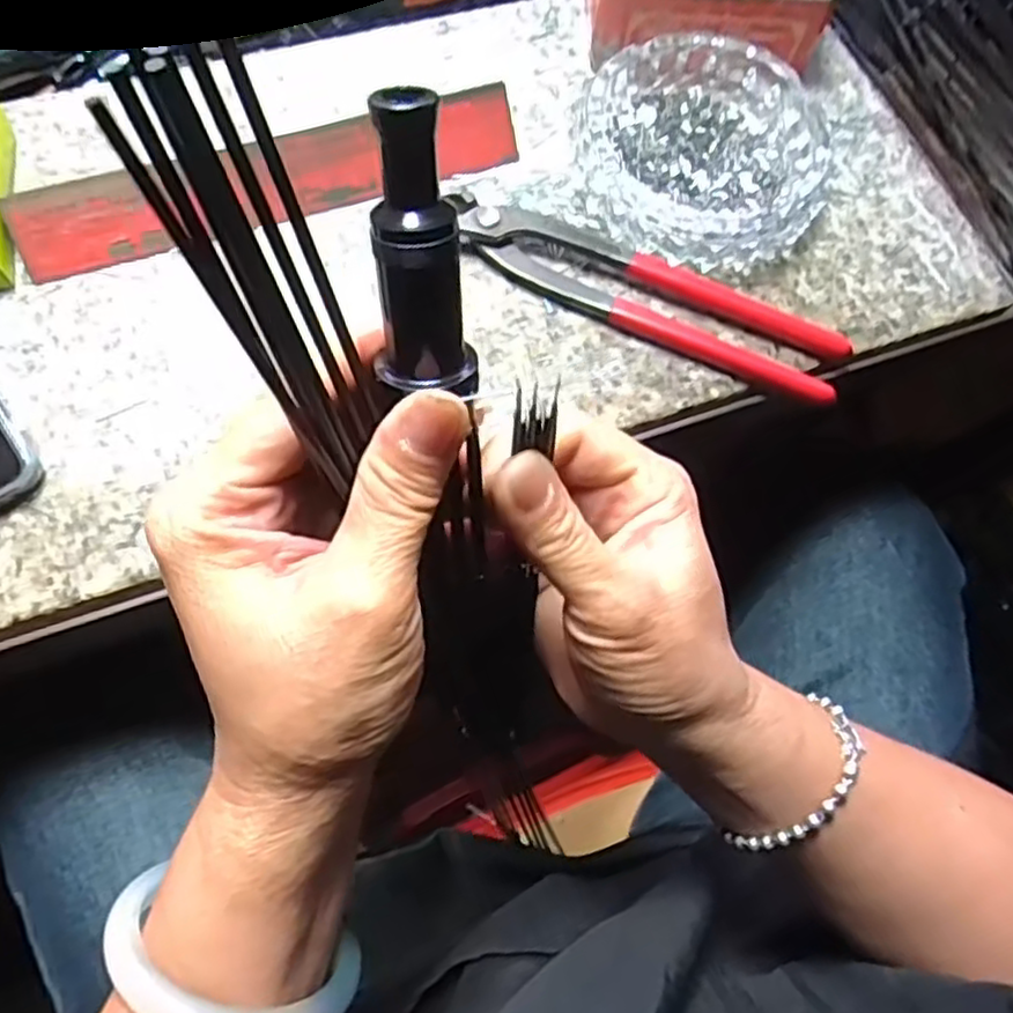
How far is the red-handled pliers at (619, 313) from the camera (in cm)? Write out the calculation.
Opposite edges: (444, 196), (840, 358)
True size parallel to the image plane ≈ 19.8 cm
Size in the image = √((840 - 444)² + (358 - 196)²) = 428 px
Focal length ≈ 780 px
Depth = focal length × true size / size in the image = 780 × 19.8 / 428 = 36.1 cm
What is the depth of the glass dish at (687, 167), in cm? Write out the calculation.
Opposite edges: (575, 151), (832, 151)
True size parallel to the image plane ≈ 12.7 cm
Size in the image = 832 - 575 = 257 px
Depth = focal length × true size / size in the image = 780 × 12.7 / 257 = 38.5 cm
